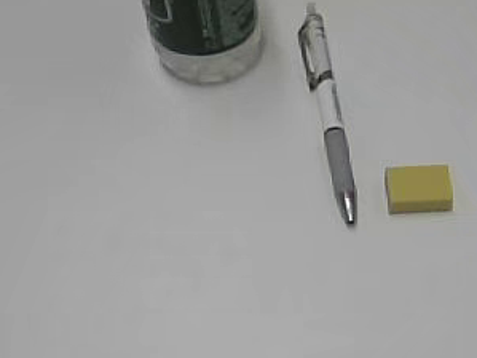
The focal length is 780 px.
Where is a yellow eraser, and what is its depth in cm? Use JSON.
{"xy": [415, 187], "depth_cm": 38.5}
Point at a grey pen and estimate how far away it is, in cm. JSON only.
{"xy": [313, 43], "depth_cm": 43.3}
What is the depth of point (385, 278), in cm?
37.1
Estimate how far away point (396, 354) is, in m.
0.352
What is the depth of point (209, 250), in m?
0.376
